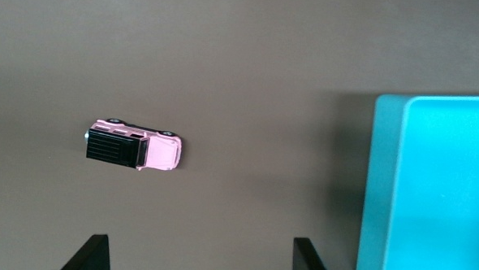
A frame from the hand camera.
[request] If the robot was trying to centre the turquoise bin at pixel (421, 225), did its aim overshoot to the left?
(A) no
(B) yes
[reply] B
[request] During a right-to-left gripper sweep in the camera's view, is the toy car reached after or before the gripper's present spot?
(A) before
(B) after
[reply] B
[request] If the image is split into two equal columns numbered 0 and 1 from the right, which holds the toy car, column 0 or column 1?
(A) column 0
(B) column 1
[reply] B
